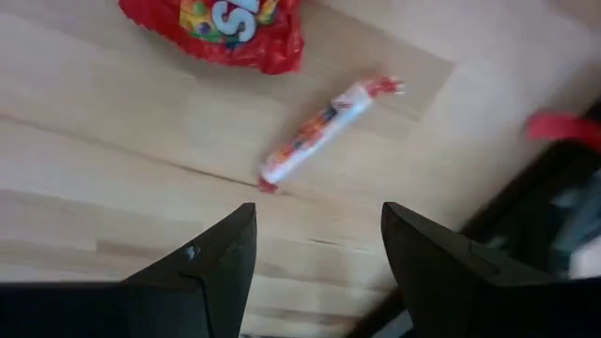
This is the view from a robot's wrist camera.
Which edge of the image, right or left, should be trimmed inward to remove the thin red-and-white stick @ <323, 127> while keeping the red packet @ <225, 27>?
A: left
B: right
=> B
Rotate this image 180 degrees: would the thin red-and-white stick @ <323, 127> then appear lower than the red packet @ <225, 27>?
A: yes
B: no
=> B
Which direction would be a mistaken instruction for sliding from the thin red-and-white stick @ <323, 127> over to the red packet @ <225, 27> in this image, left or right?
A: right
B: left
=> A
